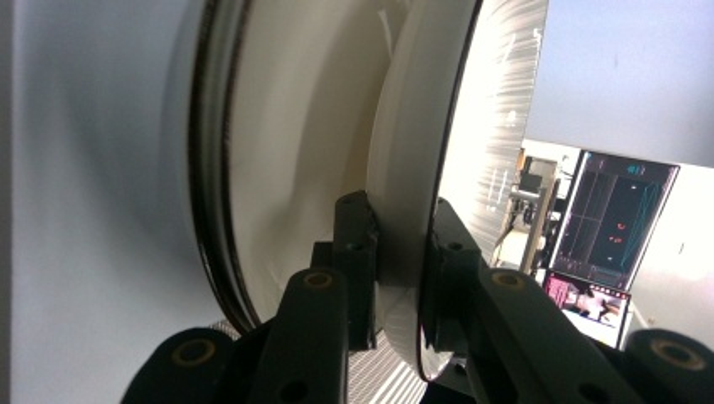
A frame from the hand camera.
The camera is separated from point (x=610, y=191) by 162 cm.
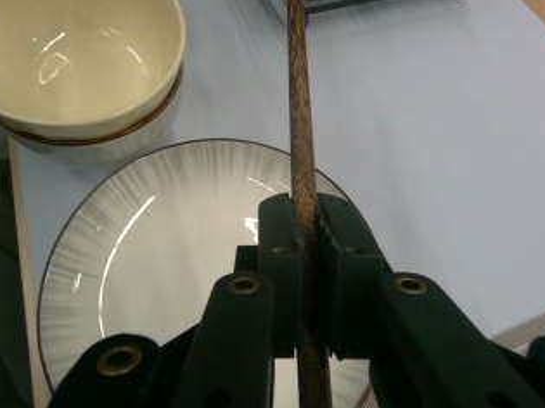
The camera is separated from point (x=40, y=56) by 24 cm.
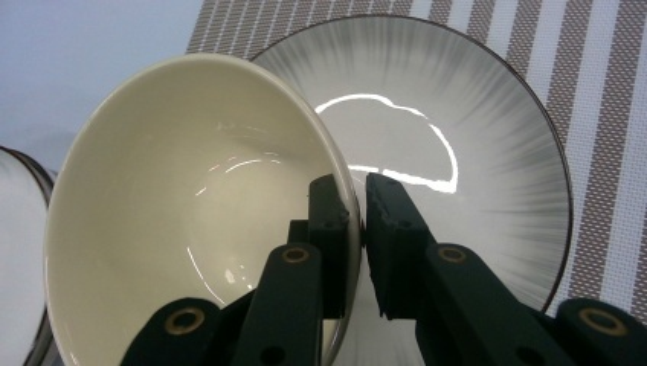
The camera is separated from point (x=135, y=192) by 15 cm.
